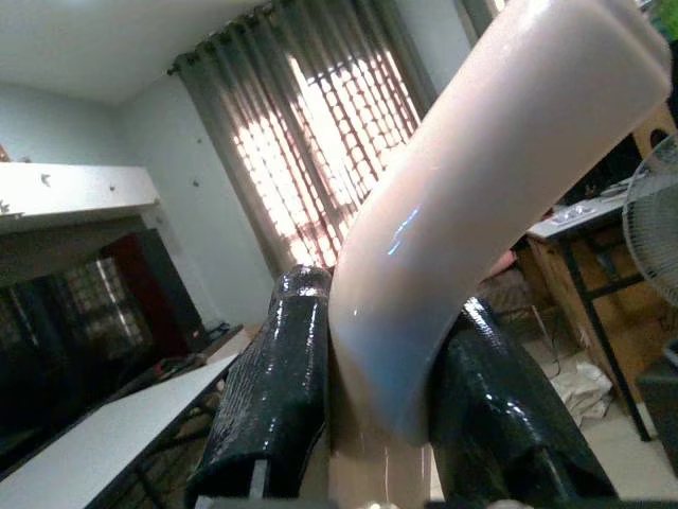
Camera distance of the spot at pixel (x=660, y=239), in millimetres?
around 842 mm

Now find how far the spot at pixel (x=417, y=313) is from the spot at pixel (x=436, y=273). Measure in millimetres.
around 7 mm

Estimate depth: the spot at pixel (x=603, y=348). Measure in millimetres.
around 1120 mm

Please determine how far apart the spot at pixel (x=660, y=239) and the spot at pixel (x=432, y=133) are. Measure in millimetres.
around 999 mm

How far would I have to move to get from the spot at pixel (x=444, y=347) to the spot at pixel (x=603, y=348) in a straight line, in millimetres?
around 1277 mm

